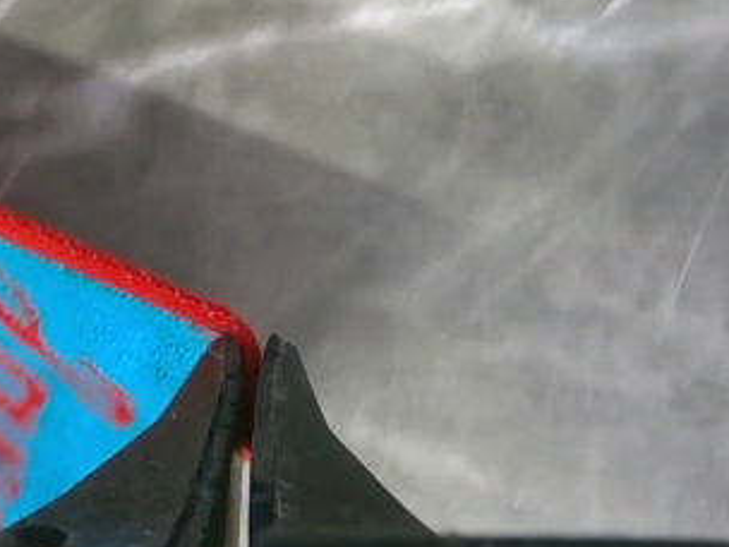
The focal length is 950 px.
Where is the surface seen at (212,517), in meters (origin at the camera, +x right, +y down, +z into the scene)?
(-0.013, 0.021, 0.081)

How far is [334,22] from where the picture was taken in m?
0.181

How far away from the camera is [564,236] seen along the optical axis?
8.01 inches

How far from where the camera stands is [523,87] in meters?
0.186

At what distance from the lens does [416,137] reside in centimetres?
19.3

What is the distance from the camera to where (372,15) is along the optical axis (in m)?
0.180

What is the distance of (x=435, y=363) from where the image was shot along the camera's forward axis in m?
0.223

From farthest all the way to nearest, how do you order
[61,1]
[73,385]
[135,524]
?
[73,385], [61,1], [135,524]

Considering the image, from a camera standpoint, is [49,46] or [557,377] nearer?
[49,46]

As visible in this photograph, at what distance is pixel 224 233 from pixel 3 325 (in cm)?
5.3

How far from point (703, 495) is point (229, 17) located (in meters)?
0.162

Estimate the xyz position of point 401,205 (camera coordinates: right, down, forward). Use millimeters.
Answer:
(8, -15, 202)

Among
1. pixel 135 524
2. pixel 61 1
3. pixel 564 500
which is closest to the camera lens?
pixel 135 524

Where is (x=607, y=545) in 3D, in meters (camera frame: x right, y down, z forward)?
(0.009, 0.010, 0.035)

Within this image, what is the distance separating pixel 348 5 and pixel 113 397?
99mm

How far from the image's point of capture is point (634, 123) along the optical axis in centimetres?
18.9

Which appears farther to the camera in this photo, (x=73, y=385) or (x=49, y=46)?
(x=73, y=385)

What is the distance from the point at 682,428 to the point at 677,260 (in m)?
0.046

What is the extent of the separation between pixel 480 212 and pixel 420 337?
0.114 feet

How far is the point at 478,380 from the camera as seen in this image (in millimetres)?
225

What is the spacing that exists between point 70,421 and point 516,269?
106 mm

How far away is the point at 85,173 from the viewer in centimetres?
20.2
